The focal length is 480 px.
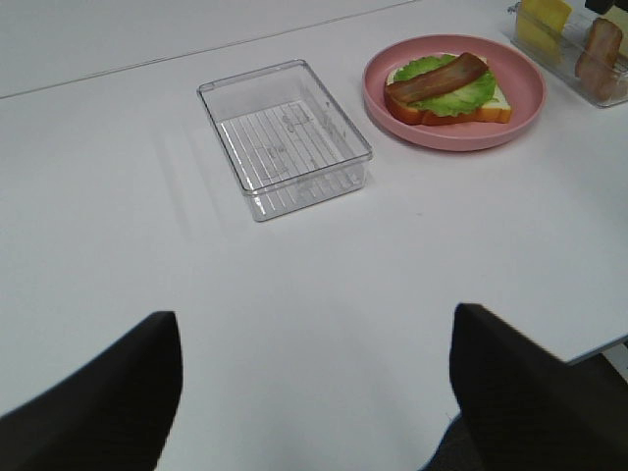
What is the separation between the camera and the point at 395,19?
73.6 centimetres

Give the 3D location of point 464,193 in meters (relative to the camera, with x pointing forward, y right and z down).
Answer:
(0.495, 0.155, -0.021)

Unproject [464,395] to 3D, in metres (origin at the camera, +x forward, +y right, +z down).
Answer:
(0.113, 0.035, 0.042)

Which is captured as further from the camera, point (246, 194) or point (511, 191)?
point (511, 191)

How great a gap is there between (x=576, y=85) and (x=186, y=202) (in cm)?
48.8

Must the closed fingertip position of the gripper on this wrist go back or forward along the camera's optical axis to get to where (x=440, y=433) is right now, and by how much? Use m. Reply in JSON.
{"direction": "forward", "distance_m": 0.222}

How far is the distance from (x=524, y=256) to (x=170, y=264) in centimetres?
32.3

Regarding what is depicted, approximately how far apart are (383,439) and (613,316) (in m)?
0.22

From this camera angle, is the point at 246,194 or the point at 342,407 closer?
the point at 342,407

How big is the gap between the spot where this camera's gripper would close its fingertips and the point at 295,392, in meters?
0.27

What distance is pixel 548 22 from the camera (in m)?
0.60

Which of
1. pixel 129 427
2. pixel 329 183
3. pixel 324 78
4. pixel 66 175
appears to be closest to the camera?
pixel 129 427

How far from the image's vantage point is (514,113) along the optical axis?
565 mm

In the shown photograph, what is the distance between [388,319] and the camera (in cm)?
40.3

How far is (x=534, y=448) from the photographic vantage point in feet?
0.27

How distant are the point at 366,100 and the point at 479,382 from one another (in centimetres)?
49.9

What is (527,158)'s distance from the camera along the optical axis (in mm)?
527

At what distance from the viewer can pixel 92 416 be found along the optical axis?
75mm

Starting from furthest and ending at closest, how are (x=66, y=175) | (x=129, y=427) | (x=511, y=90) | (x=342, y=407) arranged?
(x=511, y=90)
(x=66, y=175)
(x=342, y=407)
(x=129, y=427)

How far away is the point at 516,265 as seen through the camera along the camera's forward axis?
435 millimetres

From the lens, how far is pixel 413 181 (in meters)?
0.51

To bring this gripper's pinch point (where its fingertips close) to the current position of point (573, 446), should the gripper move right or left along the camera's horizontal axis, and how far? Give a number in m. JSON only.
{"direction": "right", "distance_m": 0.038}

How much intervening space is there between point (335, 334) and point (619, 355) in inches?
9.23

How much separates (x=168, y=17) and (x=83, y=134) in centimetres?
28.8

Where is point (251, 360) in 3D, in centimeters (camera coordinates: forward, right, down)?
(38.2, -4.8, 11.5)

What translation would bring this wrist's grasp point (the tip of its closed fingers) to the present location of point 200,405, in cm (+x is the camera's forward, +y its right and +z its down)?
(24.0, -8.3, 11.0)
